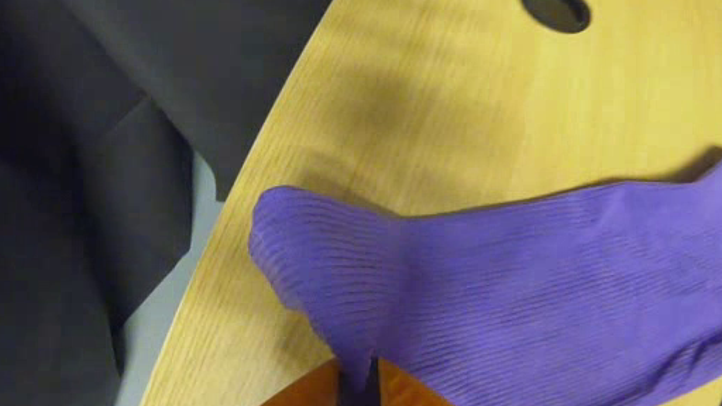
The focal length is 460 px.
* **the wooden table at (468,95) depth value:** 25 centimeters
* **true distance the wooden table at (468,95) to the purple ribbed garment at (578,293):** 14 centimeters
* **line length pixel (426,327) to pixel (387,261):** 4 centimeters
* **straight-line distance pixel (107,34) to pixel (240,191):** 39 centimeters
* **the purple ribbed garment at (578,293) depth estimate:** 22 centimeters
* **pixel (107,34) behind pixel (387,261) (depth):** 24 centimeters
* **pixel (494,330) camera range:** 21 centimeters
* **which farther pixel (267,66) vs pixel (702,351):** pixel (267,66)
